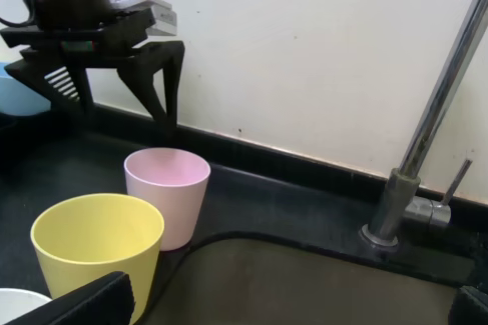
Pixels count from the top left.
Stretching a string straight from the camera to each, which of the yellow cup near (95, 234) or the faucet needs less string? the yellow cup
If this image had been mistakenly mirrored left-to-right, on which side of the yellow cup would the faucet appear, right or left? left
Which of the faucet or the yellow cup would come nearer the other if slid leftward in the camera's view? the faucet
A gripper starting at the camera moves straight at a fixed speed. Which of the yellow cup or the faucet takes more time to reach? the faucet
